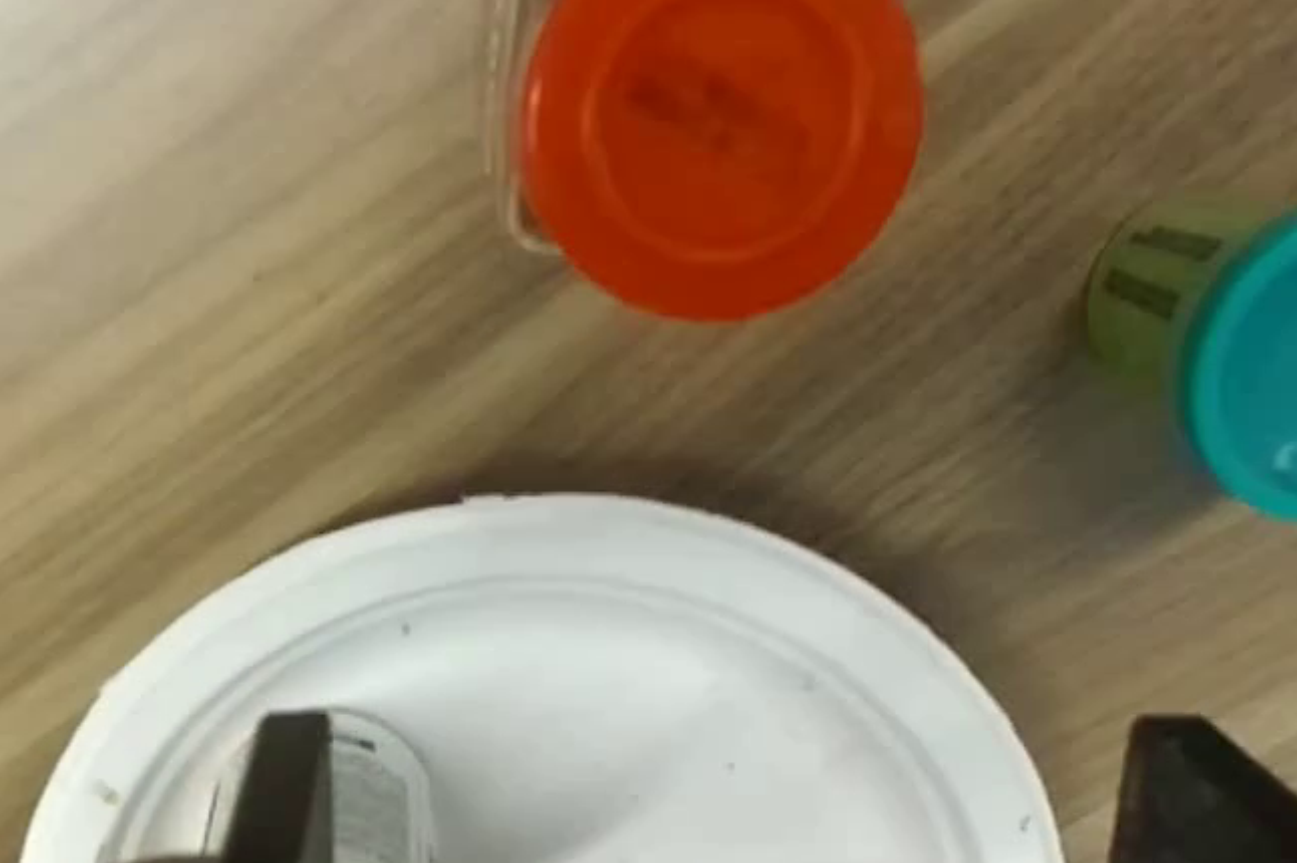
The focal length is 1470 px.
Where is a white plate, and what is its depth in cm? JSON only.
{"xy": [681, 711], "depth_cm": 30.4}
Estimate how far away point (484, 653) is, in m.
0.297
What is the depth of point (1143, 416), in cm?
28.3
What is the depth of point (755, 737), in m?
0.306
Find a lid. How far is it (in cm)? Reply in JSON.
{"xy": [717, 105], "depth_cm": 15.6}
